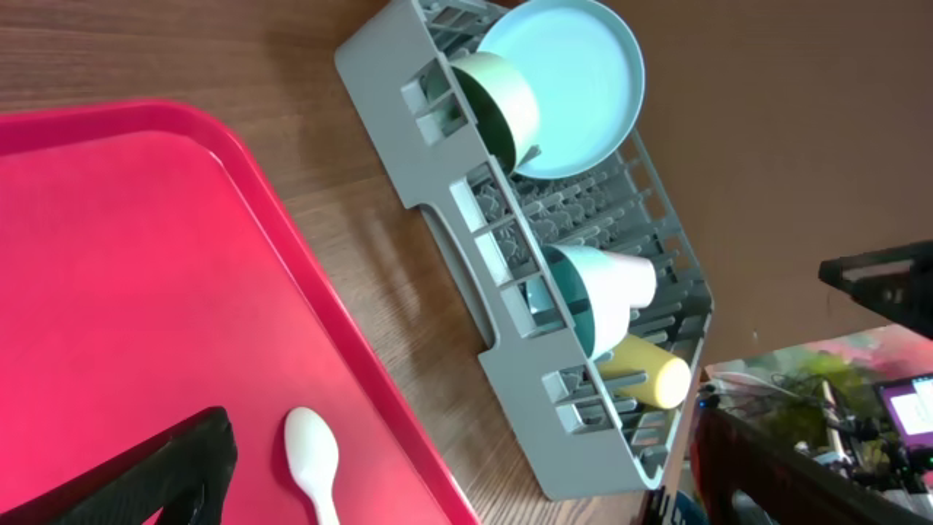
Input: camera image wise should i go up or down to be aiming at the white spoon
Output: Down.
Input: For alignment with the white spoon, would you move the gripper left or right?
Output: Left.
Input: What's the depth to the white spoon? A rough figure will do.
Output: Approximately 29 cm.
